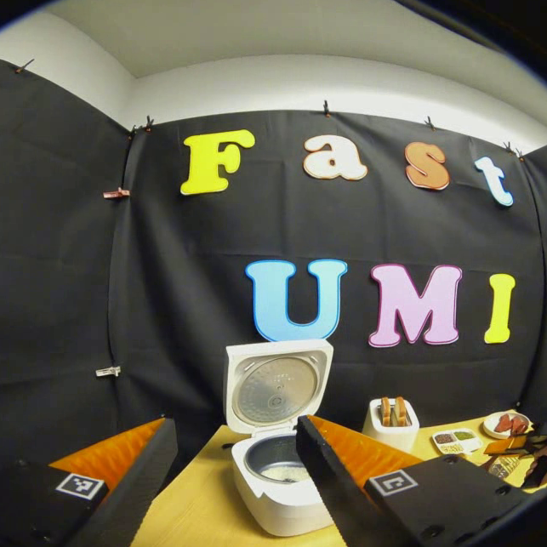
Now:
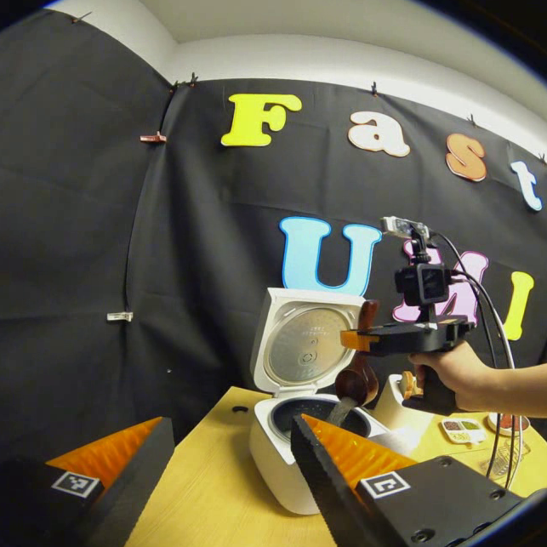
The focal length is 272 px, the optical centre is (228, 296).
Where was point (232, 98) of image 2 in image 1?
[187, 141]
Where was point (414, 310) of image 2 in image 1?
[391, 335]
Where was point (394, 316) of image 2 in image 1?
[370, 342]
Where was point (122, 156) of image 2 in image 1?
[88, 217]
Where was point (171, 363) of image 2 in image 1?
[163, 409]
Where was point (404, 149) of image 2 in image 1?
[361, 170]
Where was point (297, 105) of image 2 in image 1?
[250, 140]
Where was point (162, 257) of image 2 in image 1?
[140, 311]
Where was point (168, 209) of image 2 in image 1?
[140, 264]
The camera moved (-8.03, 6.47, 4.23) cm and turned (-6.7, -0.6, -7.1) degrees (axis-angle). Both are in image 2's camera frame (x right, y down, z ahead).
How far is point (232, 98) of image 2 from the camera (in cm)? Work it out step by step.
Same point in image 1: (187, 141)
Lens distortion: too large to triangulate
Estimated depth ≈ 81.3 cm
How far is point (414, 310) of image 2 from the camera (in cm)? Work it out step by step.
Same point in image 1: (391, 335)
Lens distortion: too large to triangulate
Estimated depth ≈ 74.2 cm
